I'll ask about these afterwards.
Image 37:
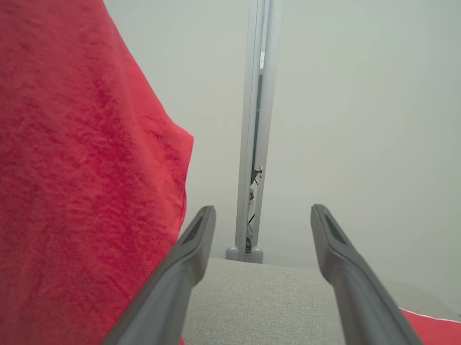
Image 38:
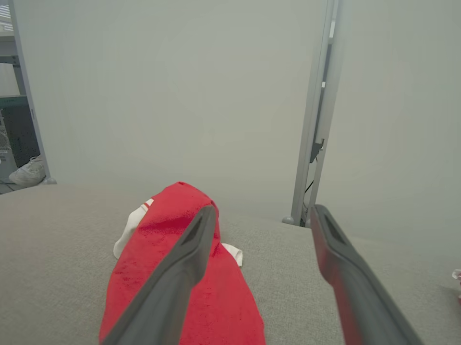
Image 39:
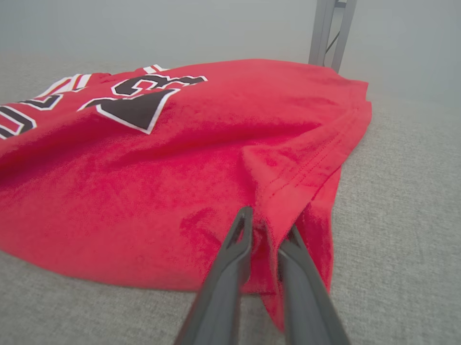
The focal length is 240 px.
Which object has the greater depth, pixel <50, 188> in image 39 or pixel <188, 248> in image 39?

pixel <50, 188> in image 39

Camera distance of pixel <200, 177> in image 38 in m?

about 0.806 m

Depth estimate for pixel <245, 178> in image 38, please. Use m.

about 0.755 m

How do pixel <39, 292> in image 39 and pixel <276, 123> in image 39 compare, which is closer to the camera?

pixel <39, 292> in image 39

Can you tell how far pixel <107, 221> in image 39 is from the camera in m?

about 0.136 m

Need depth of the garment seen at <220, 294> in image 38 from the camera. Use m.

about 0.222 m

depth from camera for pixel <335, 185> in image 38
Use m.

about 0.678 m

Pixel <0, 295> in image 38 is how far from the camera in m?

about 0.270 m

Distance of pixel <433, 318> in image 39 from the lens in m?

about 0.088 m

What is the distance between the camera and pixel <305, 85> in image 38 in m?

about 0.630 m

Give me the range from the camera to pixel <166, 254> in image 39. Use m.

about 0.119 m

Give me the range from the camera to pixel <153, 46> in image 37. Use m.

about 0.647 m

